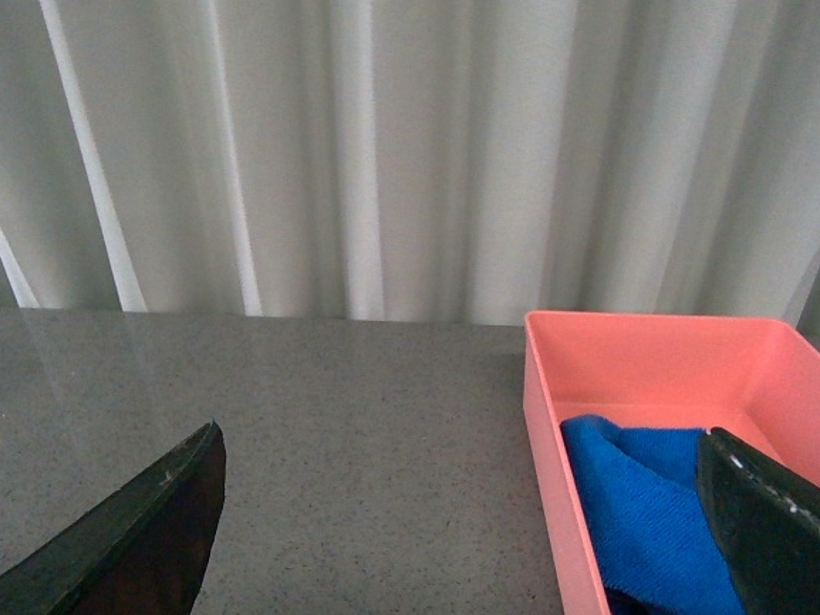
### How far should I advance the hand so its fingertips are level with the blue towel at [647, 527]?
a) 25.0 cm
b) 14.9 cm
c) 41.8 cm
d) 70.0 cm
b

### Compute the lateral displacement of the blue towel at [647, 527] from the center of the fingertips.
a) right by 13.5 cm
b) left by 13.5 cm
a

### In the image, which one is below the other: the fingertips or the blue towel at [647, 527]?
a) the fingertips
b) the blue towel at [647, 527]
b

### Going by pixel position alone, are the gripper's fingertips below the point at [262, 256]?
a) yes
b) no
a

